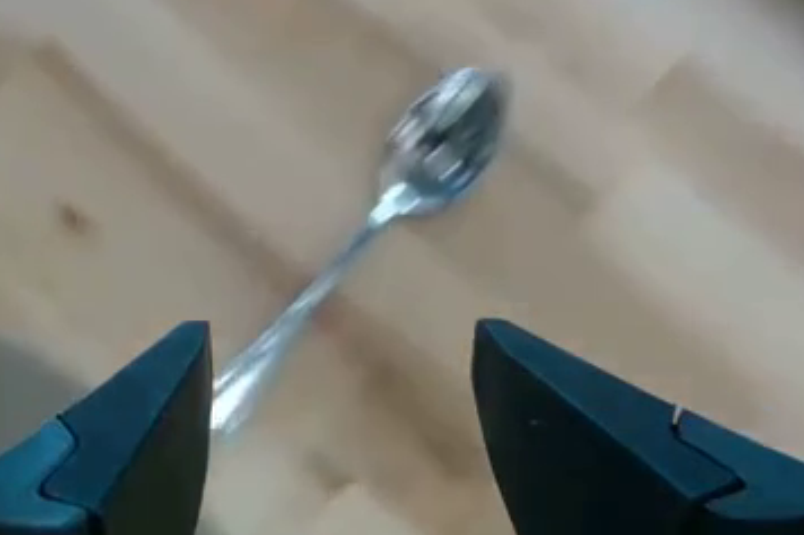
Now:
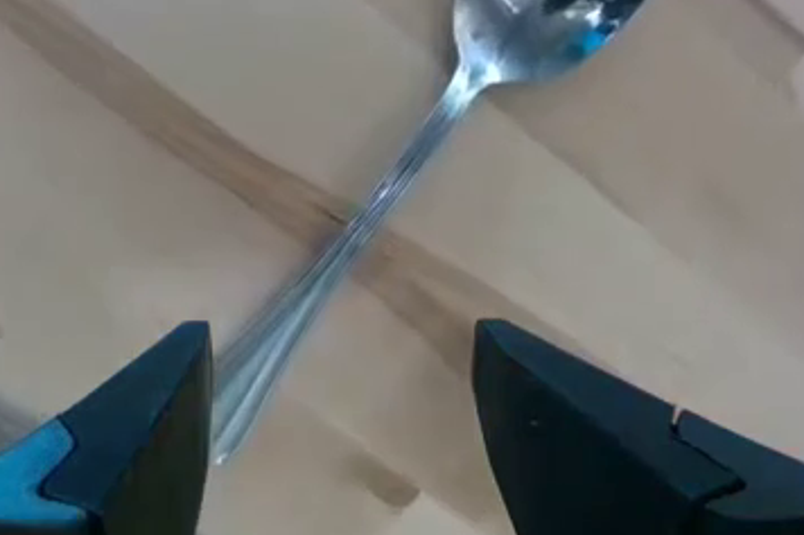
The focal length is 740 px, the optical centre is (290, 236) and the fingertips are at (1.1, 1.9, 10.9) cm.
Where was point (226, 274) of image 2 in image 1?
[236, 314]
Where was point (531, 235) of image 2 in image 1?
[429, 307]
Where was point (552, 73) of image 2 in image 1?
[436, 211]
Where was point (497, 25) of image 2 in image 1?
[400, 178]
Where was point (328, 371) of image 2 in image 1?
[296, 387]
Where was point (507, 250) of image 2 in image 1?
[415, 316]
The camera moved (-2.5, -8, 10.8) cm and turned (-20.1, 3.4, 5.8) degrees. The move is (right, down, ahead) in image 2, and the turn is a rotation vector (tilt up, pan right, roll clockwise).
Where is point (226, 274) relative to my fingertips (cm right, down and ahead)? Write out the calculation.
In image 1: (236, 314)
Lens distortion: small
Corrected for the turn = (236, 314) rotated by (20.1, -3.4, -5.8) degrees = (184, 58)
Disparity in y = 58 - 274 = -216 px
Pixels from centre = 58 - 236 = -178 px
Depth = (focal length * move down - pixels from centre * move ahead) / disparity = (740 * (-8) - (-178) * 10.8) / (-216) = (-5920 - (-1922.4)) / (-216) = -3997.6 / (-216) = 18.5 cm
Right of the camera = (x - centre x) * depth / focal length = (226 - 290) * 18.5 / 740 = -1.6 cm
Down from the camera = (y - centre y) * depth / focal length = (274 - 236) * 18.5 / 740 = 0.9 cm
From the fingertips = (right, down, depth) - fingertips = (-1.6, 0.9, 18.5) - (1.1, 1.9, 10.9) = (-2.7, -1.0, 7.6) cm
Between the fingers? no
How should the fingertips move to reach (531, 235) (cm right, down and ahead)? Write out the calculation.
In image 1: (429, 307)
Lens distortion: small
Corrected for the turn = (429, 307) rotated by (20.1, -3.4, -5.8) degrees = (380, 31)
Disparity in y = 31 - 235 = -204 px
Pixels from centre = 31 - 236 = -205 px
Depth = (focal length * move down - pixels from centre * move ahead) / disparity = (740 * (-8) - (-205) * 10.8) / (-204) = (-5920 - (-2214)) / (-204) = -3706 / (-204) = 18.2 cm
Right of the camera = (x - centre x) * depth / focal length = (531 - 290) * 18.2 / 740 = 5.9 cm
Down from the camera = (y - centre y) * depth / focal length = (235 - 236) * 18.2 / 740 = 0.0 cm
From the fingertips = (right, down, depth) - fingertips = (5.9, 0.0, 18.2) - (1.1, 1.9, 10.9) = (4.8, -1.9, 7.3) cm
Between the fingers? no
